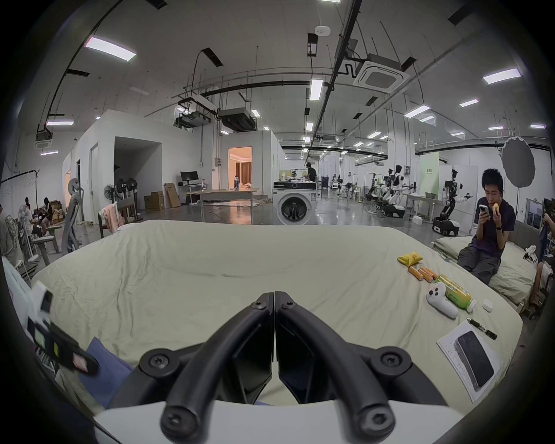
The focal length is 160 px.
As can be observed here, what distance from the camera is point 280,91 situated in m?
6.072

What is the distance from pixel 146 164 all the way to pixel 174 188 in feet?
4.907

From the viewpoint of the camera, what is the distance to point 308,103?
23.137 ft

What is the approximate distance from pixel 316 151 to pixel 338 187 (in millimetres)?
2078

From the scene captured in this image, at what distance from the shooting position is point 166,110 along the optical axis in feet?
17.556

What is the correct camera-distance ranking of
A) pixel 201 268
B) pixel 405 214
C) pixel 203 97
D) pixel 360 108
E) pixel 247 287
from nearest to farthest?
pixel 247 287 → pixel 201 268 → pixel 203 97 → pixel 405 214 → pixel 360 108

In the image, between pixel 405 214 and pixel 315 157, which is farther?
pixel 315 157

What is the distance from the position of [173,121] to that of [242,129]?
317.0 centimetres

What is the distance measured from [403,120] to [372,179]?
3.310 metres

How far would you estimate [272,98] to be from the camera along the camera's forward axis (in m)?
6.724

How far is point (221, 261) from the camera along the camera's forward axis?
575 millimetres

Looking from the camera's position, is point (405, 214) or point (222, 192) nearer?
point (222, 192)

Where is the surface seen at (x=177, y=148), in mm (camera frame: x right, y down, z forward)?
(-3781, -2781, 5057)

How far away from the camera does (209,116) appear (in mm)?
5597

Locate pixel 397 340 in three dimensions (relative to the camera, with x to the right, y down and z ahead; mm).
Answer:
(253, 251, 224)

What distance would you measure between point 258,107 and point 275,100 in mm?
1092

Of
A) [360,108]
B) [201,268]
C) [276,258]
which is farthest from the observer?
[360,108]

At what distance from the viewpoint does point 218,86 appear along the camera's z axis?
16.440 feet

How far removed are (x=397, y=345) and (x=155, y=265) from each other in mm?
764

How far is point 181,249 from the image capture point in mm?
648

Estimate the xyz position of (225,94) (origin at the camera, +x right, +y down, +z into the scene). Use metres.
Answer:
(-2.251, -5.563, 5.475)

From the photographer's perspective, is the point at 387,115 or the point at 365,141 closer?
the point at 387,115

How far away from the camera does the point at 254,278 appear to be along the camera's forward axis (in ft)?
1.598
